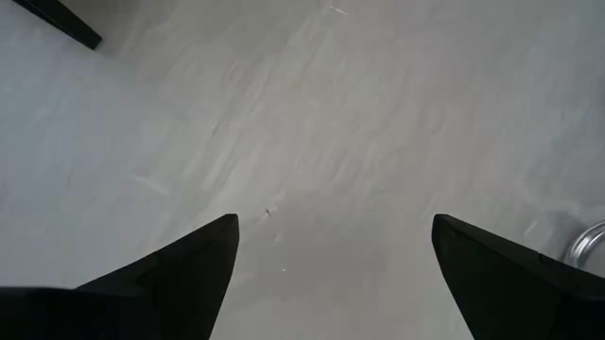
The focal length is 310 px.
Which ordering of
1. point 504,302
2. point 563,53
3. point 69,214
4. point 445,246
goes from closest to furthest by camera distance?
point 504,302 < point 445,246 < point 69,214 < point 563,53

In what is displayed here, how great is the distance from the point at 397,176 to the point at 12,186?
0.25 m

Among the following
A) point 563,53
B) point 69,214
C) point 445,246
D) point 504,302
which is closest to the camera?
point 504,302

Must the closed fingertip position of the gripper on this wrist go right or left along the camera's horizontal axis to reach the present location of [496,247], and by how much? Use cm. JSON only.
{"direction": "right", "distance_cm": 3.8}

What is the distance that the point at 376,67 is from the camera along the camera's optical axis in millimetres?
212

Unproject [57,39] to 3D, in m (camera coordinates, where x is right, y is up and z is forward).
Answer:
(-0.168, 0.091, 0.206)

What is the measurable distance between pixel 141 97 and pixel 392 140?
0.561 ft

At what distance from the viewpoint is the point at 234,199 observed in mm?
198

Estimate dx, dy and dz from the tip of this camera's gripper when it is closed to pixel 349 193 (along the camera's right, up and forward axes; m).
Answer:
(0.019, 0.006, 0.091)

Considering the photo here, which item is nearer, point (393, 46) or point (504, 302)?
point (504, 302)

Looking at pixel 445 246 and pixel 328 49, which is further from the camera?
pixel 328 49

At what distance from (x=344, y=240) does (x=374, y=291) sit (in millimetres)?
37

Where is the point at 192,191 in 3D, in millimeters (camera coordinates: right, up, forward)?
(-73, -12, 197)

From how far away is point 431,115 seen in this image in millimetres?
209

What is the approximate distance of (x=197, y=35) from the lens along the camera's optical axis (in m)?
0.21

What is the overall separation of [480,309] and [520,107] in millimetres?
188

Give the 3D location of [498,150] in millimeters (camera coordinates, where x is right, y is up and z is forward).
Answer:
(133, 16, 209)

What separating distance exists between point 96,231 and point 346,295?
0.16 metres

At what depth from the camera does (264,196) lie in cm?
19.8

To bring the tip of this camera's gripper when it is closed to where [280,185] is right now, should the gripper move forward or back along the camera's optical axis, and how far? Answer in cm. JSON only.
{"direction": "forward", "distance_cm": 9.0}

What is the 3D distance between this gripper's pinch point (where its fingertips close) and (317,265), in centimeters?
9.4

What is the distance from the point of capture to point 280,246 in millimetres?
195

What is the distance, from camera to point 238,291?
19.1 centimetres

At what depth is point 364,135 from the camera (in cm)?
20.6

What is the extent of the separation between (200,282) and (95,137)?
173 millimetres

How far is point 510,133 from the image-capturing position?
210 mm

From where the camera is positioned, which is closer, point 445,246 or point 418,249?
point 445,246
